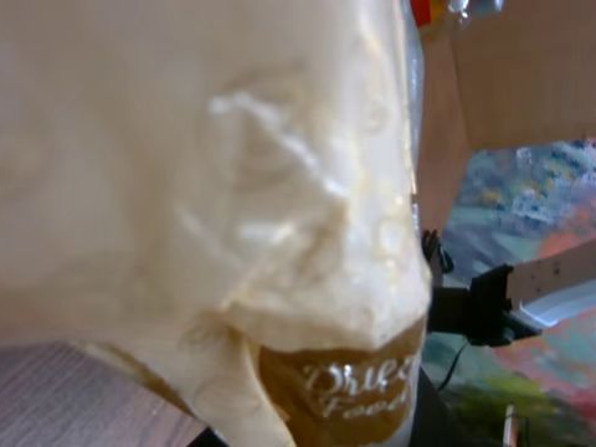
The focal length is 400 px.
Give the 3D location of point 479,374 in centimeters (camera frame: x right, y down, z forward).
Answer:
(67.8, 56.2, 144.0)

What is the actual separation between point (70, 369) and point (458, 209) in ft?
3.452

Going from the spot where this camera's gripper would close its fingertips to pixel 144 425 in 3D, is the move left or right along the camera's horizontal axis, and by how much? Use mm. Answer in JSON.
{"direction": "left", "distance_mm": 96}

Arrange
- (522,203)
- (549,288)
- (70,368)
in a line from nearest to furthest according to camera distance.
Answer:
(70,368) → (549,288) → (522,203)

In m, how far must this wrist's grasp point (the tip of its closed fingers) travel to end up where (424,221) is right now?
0.579

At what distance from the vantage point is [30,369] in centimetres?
19.6

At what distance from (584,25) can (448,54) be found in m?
0.253

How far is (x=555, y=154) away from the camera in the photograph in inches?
35.36

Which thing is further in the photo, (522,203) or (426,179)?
(522,203)

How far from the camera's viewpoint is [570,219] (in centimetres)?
95.8

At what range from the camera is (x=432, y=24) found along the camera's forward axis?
0.405m

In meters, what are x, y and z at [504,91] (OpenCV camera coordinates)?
(0.457, -0.293, 0.850)

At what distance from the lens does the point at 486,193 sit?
3.396 ft

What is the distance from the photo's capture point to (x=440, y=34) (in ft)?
1.374

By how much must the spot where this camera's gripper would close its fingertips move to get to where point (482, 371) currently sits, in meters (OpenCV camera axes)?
(0.674, 0.514, 1.332)

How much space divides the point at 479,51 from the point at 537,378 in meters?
1.120

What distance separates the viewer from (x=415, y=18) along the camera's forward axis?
15.97 inches

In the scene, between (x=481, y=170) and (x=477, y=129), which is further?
(x=481, y=170)

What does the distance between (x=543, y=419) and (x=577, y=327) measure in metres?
0.495

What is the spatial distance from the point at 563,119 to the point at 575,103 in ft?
0.132

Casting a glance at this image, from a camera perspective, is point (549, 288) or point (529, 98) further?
point (529, 98)

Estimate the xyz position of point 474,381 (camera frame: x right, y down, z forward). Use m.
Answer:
(0.673, 0.602, 1.470)

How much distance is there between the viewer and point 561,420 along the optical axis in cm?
136.5

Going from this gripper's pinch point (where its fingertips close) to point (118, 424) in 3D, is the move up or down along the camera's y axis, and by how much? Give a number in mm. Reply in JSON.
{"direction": "down", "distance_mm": 76}

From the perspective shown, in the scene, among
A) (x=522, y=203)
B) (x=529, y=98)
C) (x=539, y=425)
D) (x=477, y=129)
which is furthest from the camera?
(x=539, y=425)

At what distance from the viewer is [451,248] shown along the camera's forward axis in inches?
44.88

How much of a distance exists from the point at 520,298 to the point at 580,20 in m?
0.639
